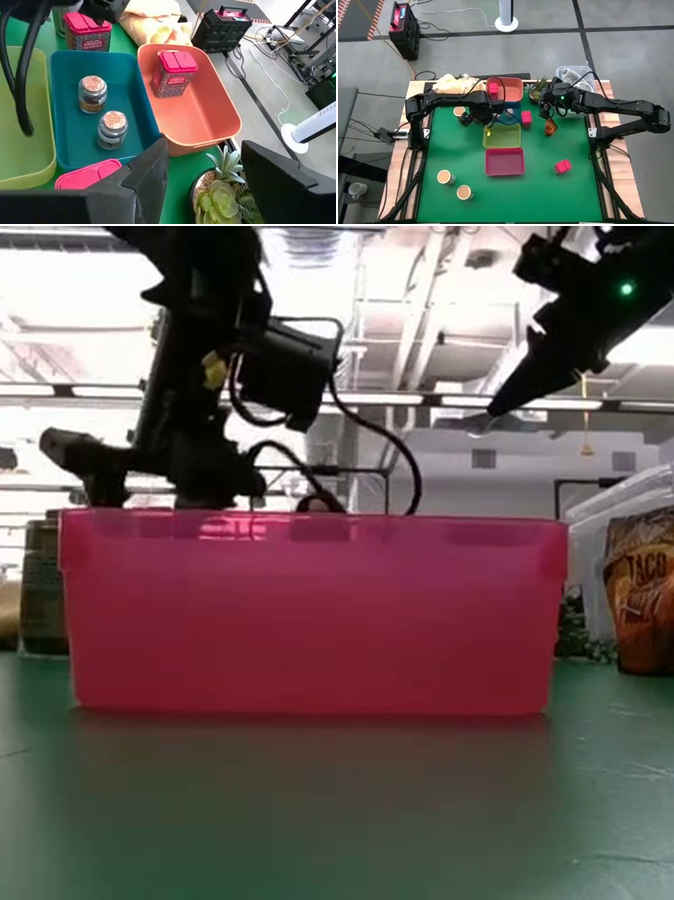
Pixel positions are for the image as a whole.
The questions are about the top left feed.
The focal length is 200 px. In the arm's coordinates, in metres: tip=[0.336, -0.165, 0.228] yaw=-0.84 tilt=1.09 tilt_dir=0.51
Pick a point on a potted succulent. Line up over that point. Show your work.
Potted succulent: at (220, 199)
Going straight down, the gripper lands at: (133, 222)
Gap right in the picture ≈ 0.088 m
Gap up in the picture ≈ 0.019 m
Picture right, in the arm's axes = (cos(yaw), sin(yaw)) = (cos(-0.84), sin(-0.84)) = (0.667, -0.745)
Picture up, in the arm's axes = (-sin(yaw), cos(yaw)) = (0.745, 0.667)
Move = gap right * picture right + gap up * picture up = 0.088 * (0.667, -0.745) + 0.019 * (0.745, 0.667) = (0.073, -0.053) m
Goal = tip + move = (0.336, -0.165) + (0.073, -0.053) = (0.409, -0.218) m
Length of the move = sqrt(0.073^2 + (-0.053)^2) = 0.090 m
Lined up before moving (within 0.02 m)? 0.090 >= 0.02, so no
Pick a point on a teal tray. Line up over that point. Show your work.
Teal tray: at (64, 112)
Going straight down, the gripper lands at: (133, 222)
Gap right in the picture ≈ -0.133 m
Gap up in the picture ≈ 0.144 m
Picture right, in the arm's axes = (cos(yaw), sin(yaw)) = (cos(-0.84), sin(-0.84)) = (0.667, -0.745)
Picture up, in the arm's axes = (-sin(yaw), cos(yaw)) = (0.745, 0.667)
Move = gap right * picture right + gap up * picture up = -0.133 * (0.667, -0.745) + 0.144 * (0.745, 0.667) = (0.019, 0.195) m
Goal = tip + move = (0.336, -0.165) + (0.019, 0.195) = (0.355, 0.030) m
Length of the move = sqrt(0.019^2 + 0.195^2) = 0.196 m
Lined up before moving (within 0.02 m)? 0.196 >= 0.02, so no
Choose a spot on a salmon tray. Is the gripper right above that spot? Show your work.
Salmon tray: at (220, 118)
Going straight down, the gripper lands at: (133, 222)
Gap right in the picture ≈ 0.125 m
Gap up in the picture ≈ 0.180 m
Picture right, in the arm's axes = (cos(yaw), sin(yaw)) = (cos(-0.84), sin(-0.84)) = (0.667, -0.745)
Picture up, in the arm's axes = (-sin(yaw), cos(yaw)) = (0.745, 0.667)
Move = gap right * picture right + gap up * picture up = 0.125 * (0.667, -0.745) + 0.180 * (0.745, 0.667) = (0.217, 0.027) m
Goal = tip + move = (0.336, -0.165) + (0.217, 0.027) = (0.553, -0.138) m
Length of the move = sqrt(0.217^2 + 0.027^2) = 0.219 m
Lined up (within 0.02 m)? 0.219 >= 0.02, so no
